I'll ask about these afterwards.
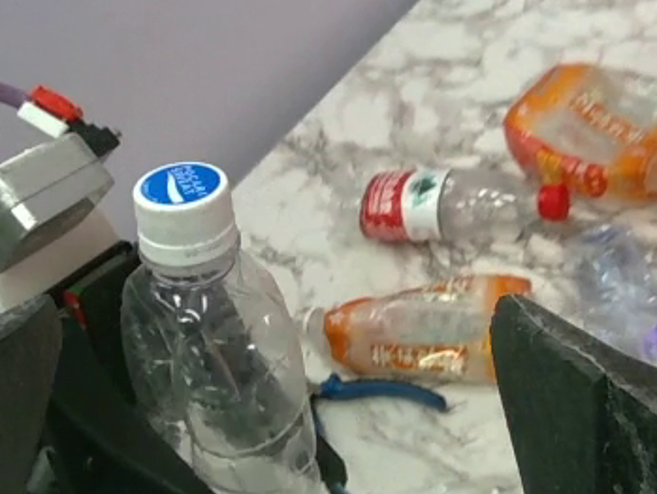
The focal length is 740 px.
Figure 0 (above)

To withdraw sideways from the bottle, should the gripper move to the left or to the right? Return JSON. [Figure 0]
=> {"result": "right"}
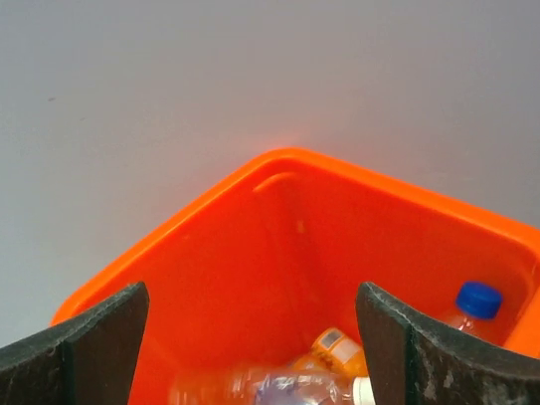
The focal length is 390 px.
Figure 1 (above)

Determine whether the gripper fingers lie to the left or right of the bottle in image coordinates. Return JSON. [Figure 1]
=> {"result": "left"}
